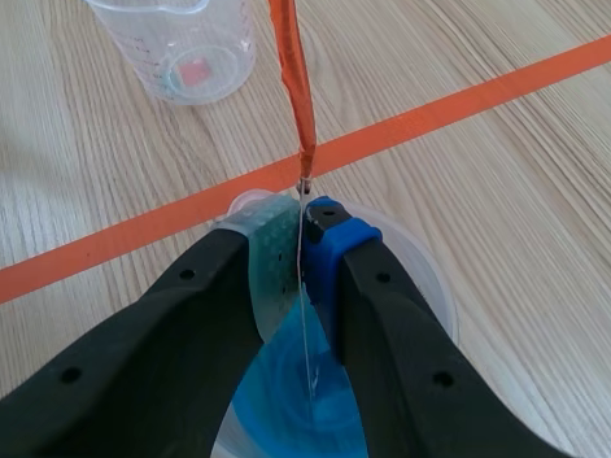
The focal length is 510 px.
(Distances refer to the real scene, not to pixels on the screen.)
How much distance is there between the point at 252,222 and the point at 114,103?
263 mm

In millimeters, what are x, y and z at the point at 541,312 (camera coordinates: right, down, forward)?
(116, 41, 243)

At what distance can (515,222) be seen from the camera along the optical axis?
26.5 cm

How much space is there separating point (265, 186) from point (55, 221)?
0.121 metres

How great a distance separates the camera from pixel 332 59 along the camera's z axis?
0.333 meters

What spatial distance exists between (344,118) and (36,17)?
0.249 meters

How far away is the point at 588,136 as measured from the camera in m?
0.284

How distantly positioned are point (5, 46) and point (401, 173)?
0.297 m

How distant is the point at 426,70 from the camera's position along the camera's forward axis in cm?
32.0

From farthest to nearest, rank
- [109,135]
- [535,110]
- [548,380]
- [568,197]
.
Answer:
[109,135], [535,110], [568,197], [548,380]

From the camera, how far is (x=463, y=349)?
0.240 m

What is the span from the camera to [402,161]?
0.954 feet

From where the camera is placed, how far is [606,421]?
0.218 meters

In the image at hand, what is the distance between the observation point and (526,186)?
275 mm

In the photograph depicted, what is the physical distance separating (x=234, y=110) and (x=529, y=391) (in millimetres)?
230

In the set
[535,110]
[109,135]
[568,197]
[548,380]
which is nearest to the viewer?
[548,380]

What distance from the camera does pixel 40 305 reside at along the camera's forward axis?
0.905ft

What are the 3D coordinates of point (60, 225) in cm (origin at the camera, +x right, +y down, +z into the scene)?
(-13.7, -0.3, 29.7)

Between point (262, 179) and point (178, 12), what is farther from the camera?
point (262, 179)

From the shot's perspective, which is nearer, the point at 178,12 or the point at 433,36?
the point at 178,12

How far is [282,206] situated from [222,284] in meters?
0.029

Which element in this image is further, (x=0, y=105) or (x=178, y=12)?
(x=0, y=105)

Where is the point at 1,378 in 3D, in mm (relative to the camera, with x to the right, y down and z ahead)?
(-147, 72, 261)
